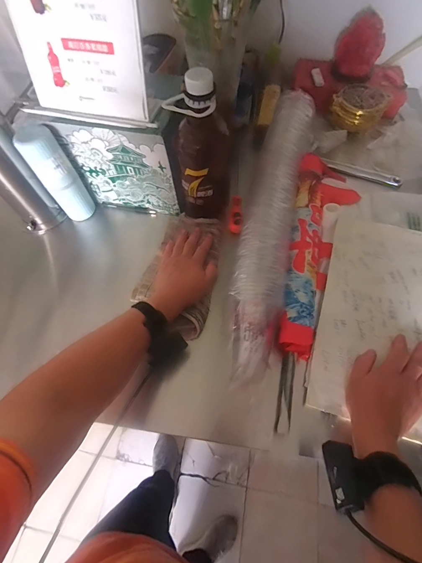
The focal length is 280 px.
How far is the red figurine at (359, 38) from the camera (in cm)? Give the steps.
Edges: (377, 12), (340, 75)
Physical size: about 18.6 cm
Size in pixels = sqrt((377 - 340)^2 + (75 - 12)^2) = 73 px
Depth = focal length * physical size / size in pixels = 280 * 18.6 / 73 = 71.3 cm
